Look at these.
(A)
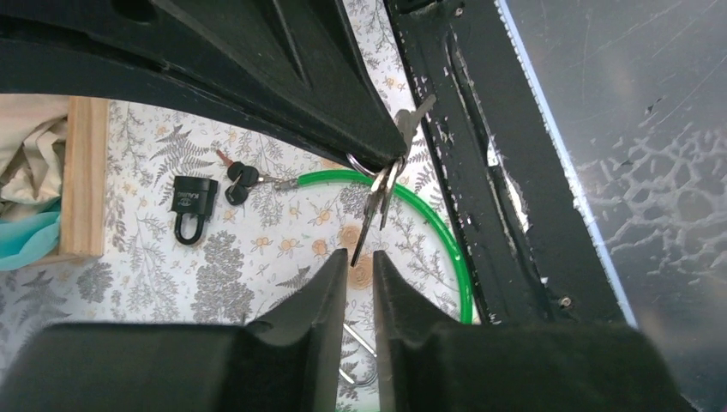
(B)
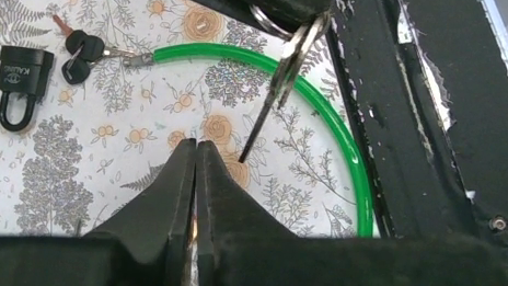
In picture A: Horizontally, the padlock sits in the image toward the left.
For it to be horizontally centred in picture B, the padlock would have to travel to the right.
